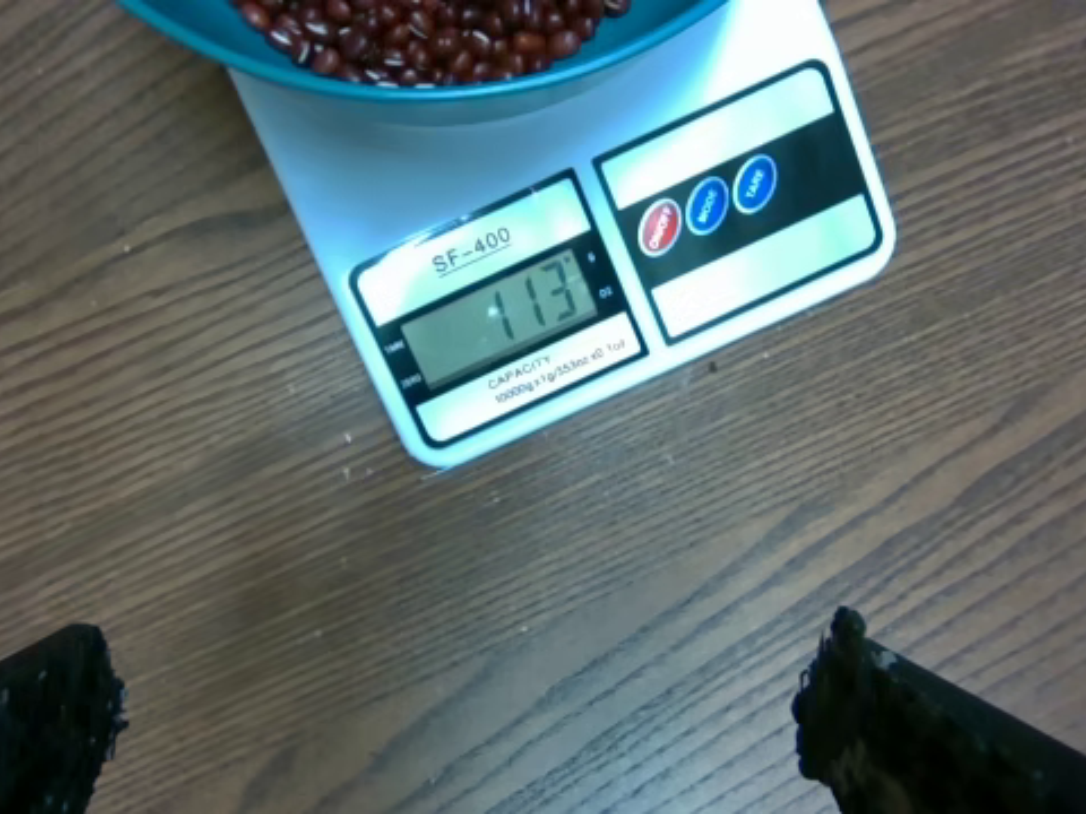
Prompt: Longest side of the display at (535, 301) — how long (inches)?
Response: Around 2.1 inches

Prompt: How wide must the gripper open to fit around the display at (535, 301) (inches)?
Response: Around 0.8 inches

Prompt: i need the depth for the display at (535, 301)
(Unit: inches)
Response: Around 8.1 inches

Prompt: How far away does the white scale sit from the point where this was shot (inches)?
Response: Around 8.0 inches

